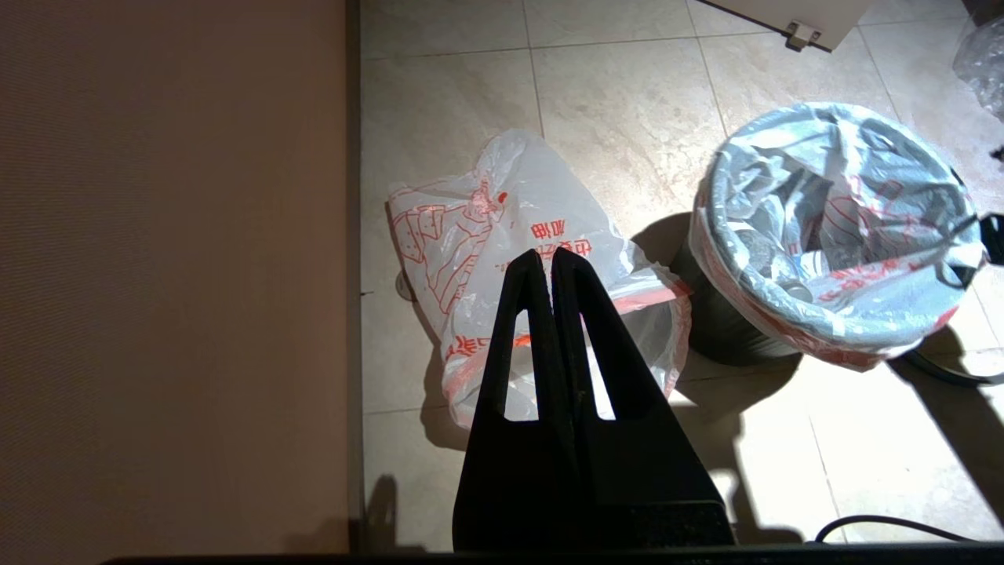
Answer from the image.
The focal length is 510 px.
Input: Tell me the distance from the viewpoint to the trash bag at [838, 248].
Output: 54.4 centimetres.
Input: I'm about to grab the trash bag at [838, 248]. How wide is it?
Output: 24.0 centimetres.
